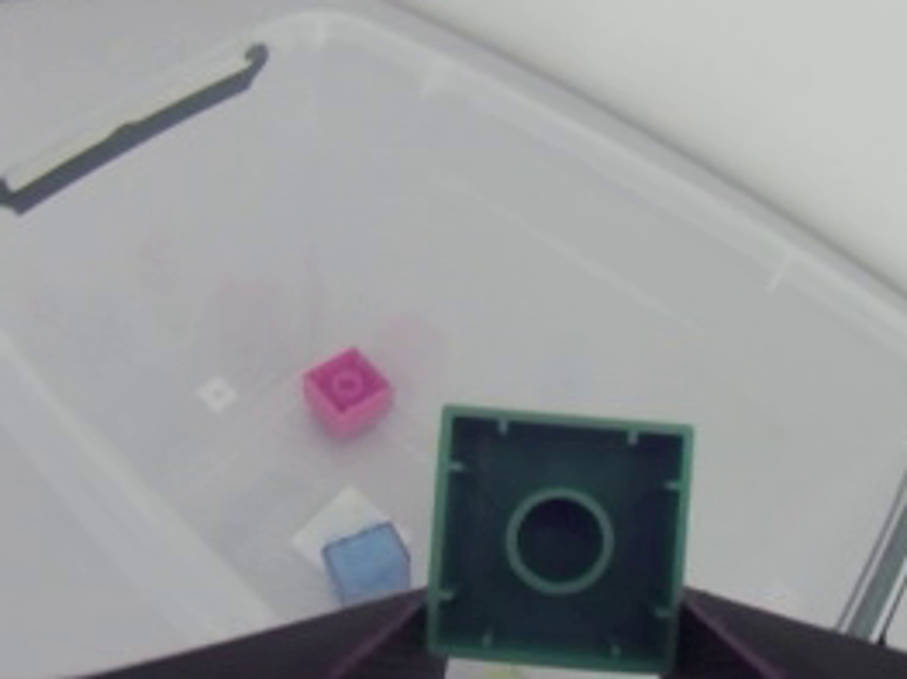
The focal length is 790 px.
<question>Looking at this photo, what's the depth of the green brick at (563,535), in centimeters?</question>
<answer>That's 10 cm.</answer>
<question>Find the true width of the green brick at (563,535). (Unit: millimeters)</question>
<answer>It's about 31 mm across.</answer>
